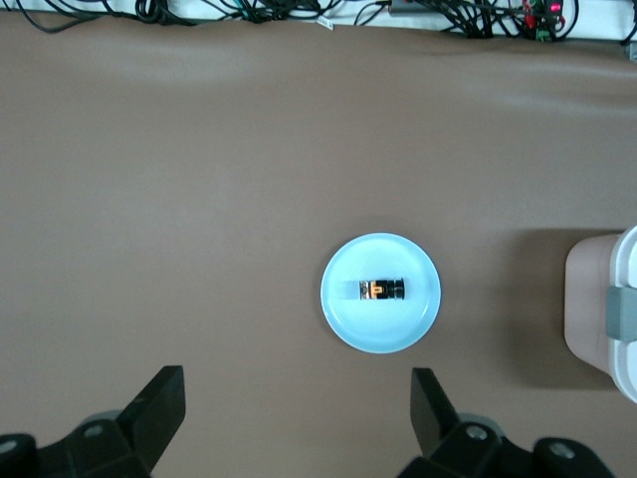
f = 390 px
* **measured depth of the surface at <106, 331>:** 61 centimetres
* **depth to the blue plate at <381, 334>:** 61 centimetres
* **estimated 3D distance, the switch at <383, 289> to the blue plate at <381, 334>:** 8 centimetres
* **sensor-to-surface at <598, 412> distance:** 62 centimetres
* **the switch at <383, 289> depth estimate:** 58 centimetres
* **camera depth of the surface at <408, 348>:** 62 centimetres
